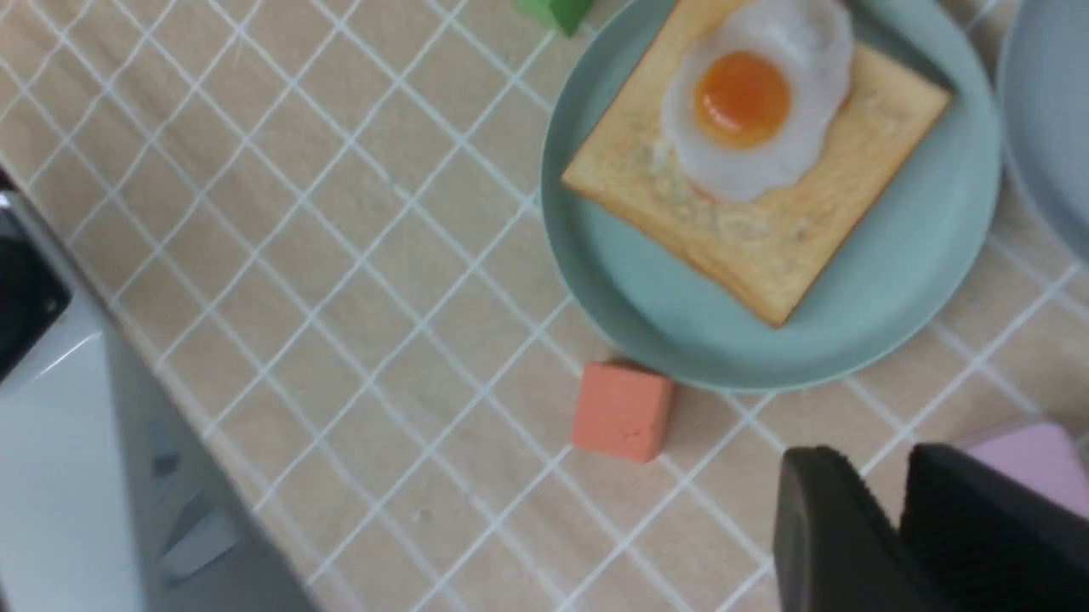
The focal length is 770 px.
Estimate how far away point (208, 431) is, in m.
0.418
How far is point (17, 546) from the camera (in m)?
0.477
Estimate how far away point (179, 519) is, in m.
0.525
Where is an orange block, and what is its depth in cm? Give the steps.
Position in the image: (622, 413)
Edges: (578, 402), (666, 421)
Span in pixels = sqrt((666 - 578)^2 + (421 - 402)^2) = 90 px
Real span ≈ 3.9 cm
Distance = focal length * real span / span in pixels = 770 * 3.9 / 90 = 33.4 cm
